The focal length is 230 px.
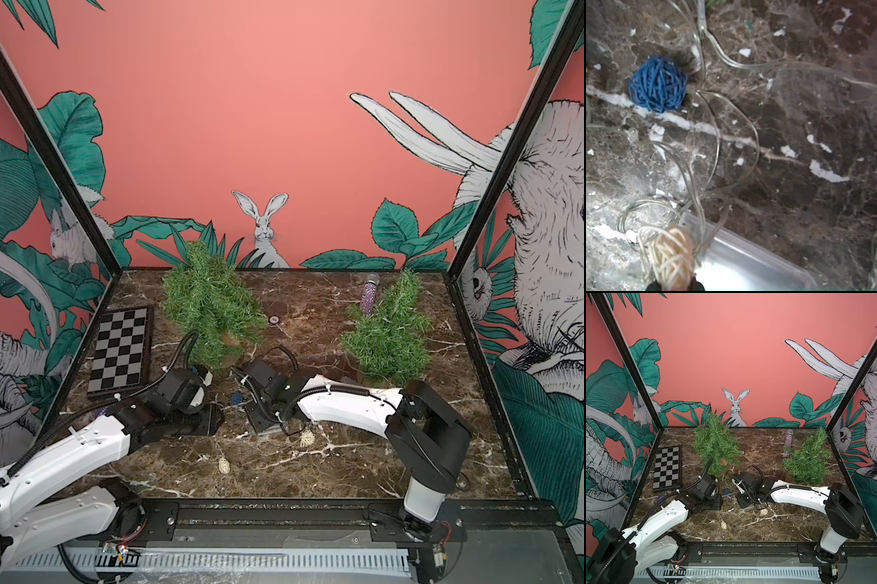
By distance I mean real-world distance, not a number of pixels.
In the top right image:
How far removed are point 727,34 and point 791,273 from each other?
137 mm

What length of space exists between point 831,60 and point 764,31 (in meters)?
0.04

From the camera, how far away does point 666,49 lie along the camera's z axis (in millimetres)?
143

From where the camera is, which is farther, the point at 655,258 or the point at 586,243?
the point at 586,243

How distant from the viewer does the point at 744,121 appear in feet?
0.48

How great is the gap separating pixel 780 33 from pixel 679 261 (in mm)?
127

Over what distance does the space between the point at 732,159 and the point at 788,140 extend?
33 millimetres

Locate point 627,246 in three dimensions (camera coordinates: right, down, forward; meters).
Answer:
(-0.069, 0.064, 0.139)

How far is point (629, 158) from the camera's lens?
5.52 inches

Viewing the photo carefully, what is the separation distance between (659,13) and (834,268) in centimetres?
17.6

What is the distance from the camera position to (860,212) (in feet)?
0.49

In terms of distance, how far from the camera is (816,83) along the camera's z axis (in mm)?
148

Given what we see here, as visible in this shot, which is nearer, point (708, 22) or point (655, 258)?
point (655, 258)

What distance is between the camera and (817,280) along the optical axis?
0.15 metres

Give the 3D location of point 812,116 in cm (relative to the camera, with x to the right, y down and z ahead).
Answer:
(4.3, -1.4, 14.7)

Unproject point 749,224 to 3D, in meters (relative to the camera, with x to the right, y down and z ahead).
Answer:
(0.010, 0.046, 0.145)

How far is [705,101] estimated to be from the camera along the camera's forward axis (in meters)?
0.14

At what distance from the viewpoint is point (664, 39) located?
14.3 centimetres

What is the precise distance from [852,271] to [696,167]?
104 millimetres

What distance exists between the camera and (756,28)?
146mm
